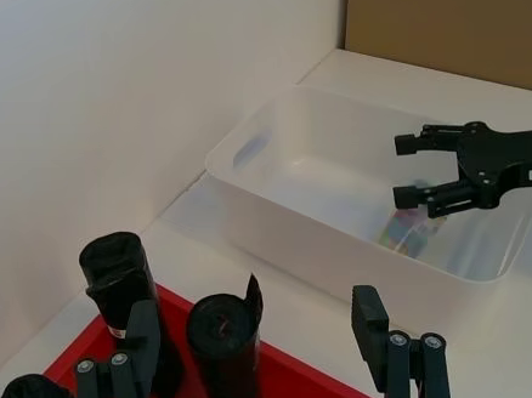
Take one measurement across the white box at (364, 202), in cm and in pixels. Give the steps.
Actual span ≈ 22.1 cm
Endpoints: (321, 288), (408, 115)
Span in the image = √((408 − 321)² + (288 − 115)²) = 194 px
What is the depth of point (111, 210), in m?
0.54
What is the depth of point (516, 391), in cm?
42.0
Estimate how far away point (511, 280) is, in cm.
50.4
